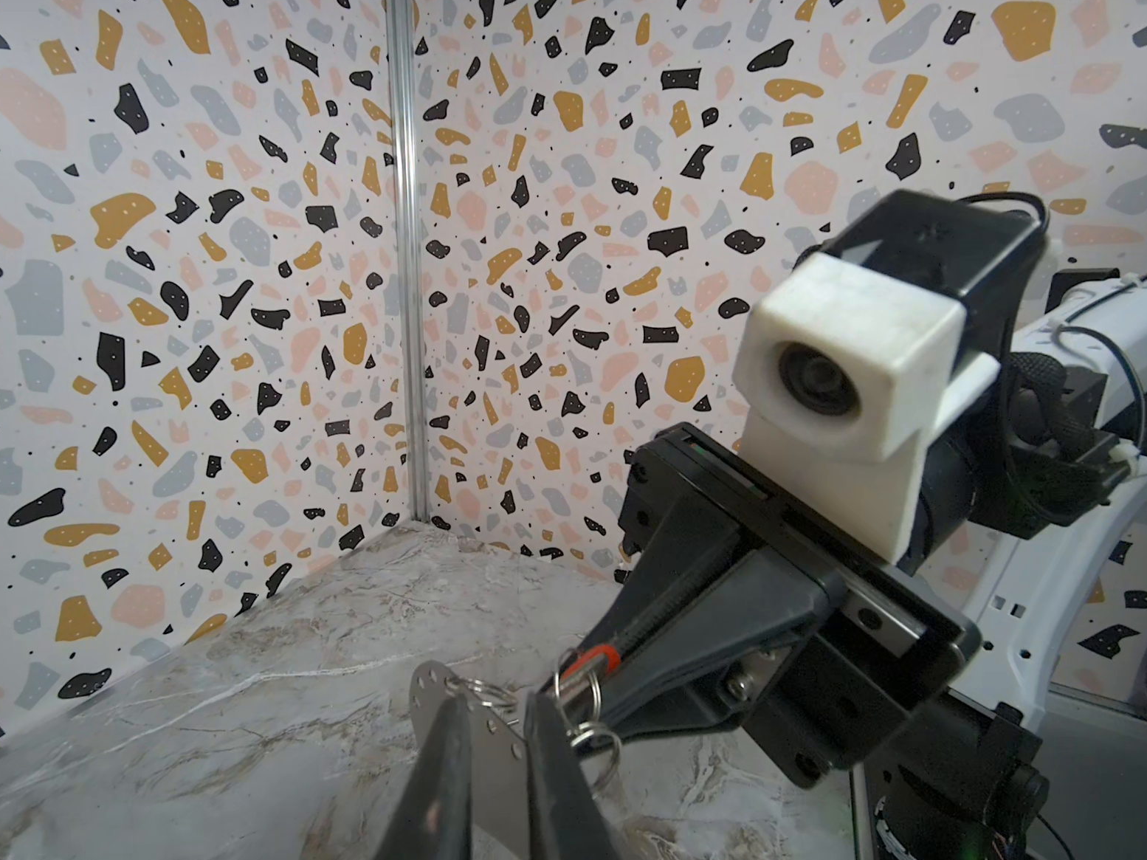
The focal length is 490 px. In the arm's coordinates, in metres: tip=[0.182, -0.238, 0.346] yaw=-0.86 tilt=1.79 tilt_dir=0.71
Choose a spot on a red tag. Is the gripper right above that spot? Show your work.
Red tag: pixel (593, 659)
Where the gripper would land: below the picture
Gap right in the picture ~ 0.026 m
Gap up in the picture ~ 0.036 m
Picture right, in the arm's axes = (cos(yaw), sin(yaw)) = (cos(-0.86), sin(-0.86)) = (0.652, -0.758)
Picture up, in the arm's axes = (-sin(yaw), cos(yaw)) = (0.758, 0.652)
Move = gap right * picture right + gap up * picture up = 0.026 * (0.652, -0.758) + 0.036 * (0.758, 0.652) = (0.044, 0.004) m
New position = tip + move = (0.182, -0.238) + (0.044, 0.004) = (0.226, -0.234) m
Distance to move = sqrt(0.044**2 + 0.004**2) = 0.044 m
Lined up (within 0.02 m)? 0.044 >= 0.02, so no
